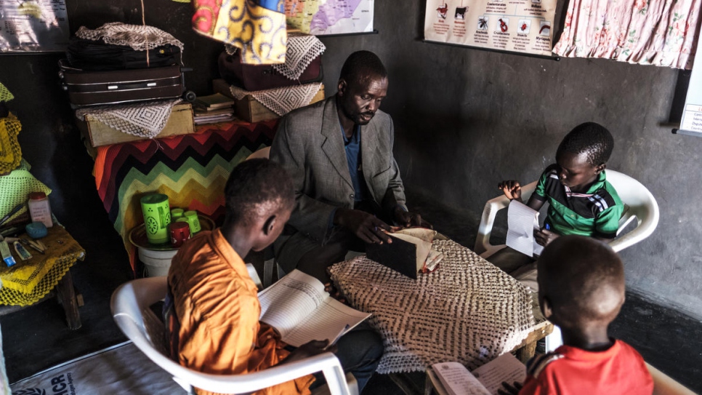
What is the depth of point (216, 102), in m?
3.652
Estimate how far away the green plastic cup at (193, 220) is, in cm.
319.5
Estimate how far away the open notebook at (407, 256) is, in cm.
191.7
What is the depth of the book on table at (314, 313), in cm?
179.5
